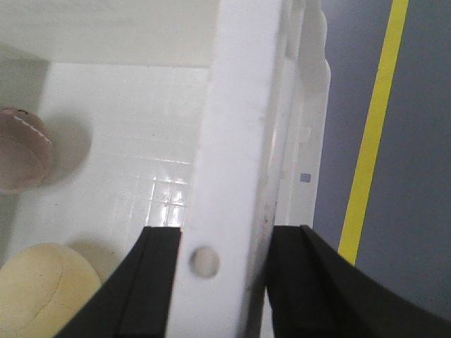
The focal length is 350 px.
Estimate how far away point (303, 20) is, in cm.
16.2
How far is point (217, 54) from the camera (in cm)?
8.3
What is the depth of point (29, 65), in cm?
39.9
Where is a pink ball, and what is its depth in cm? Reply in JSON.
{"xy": [25, 144], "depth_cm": 33.4}
